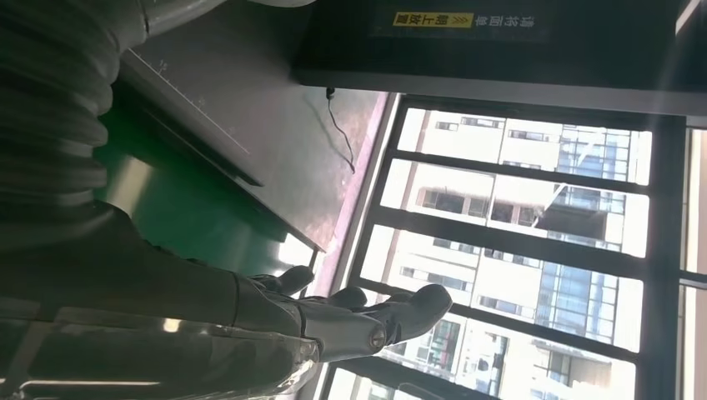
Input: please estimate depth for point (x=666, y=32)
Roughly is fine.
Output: About 34 centimeters.
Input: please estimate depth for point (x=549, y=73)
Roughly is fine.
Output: About 37 centimeters.
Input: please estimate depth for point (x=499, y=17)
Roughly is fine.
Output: About 40 centimeters.
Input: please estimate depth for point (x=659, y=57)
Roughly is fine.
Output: About 34 centimeters.
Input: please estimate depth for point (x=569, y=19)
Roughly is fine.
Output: About 38 centimeters.
